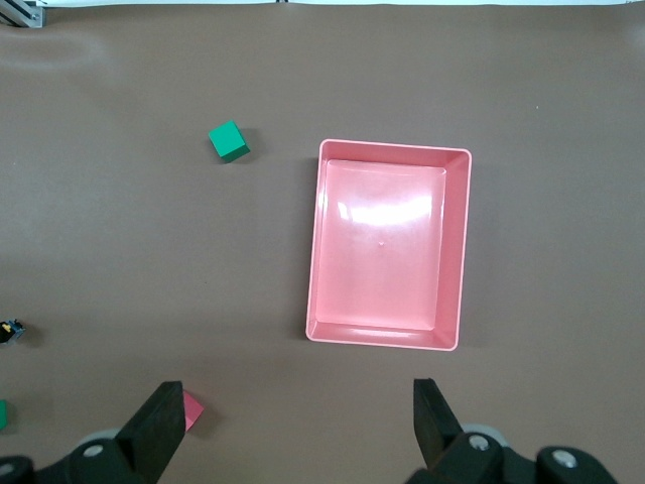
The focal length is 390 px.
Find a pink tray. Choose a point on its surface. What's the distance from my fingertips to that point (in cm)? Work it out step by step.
Where the fingertips would meet: pixel (299, 385), depth ~ 16.4 cm
Pink tray: pixel (314, 252), depth ~ 63.9 cm
Ahead = object depth - fingertip depth = 63.9 - 16.4 = 47.5 cm
Right of the fingertips ~ -0.5 cm
Down from the fingertips ~ -4.5 cm
Straight-line distance = sqrt(ahead**2 + right**2 + down**2) = sqrt(47.5**2 + (-0.5)**2 + (-4.5)**2) = 47.7 cm
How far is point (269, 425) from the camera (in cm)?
71.7
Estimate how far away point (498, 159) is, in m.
0.712
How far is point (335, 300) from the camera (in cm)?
71.7
